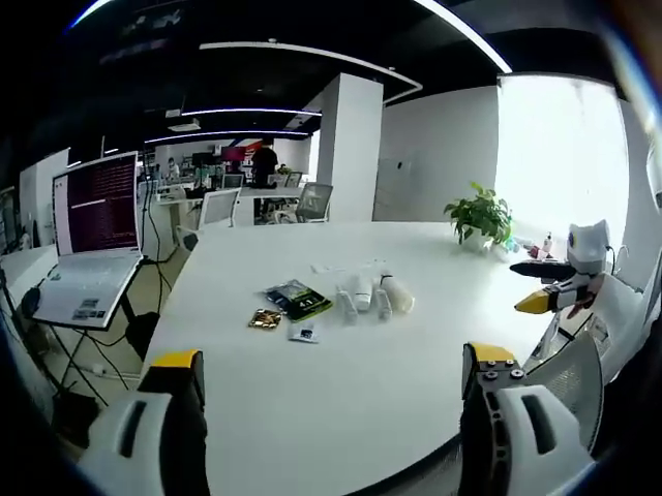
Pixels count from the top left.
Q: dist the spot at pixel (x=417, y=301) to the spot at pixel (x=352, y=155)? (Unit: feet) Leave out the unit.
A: 9.3
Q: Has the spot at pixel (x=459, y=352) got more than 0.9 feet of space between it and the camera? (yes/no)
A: Yes
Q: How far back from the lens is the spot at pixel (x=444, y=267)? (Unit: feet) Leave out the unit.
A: 2.6
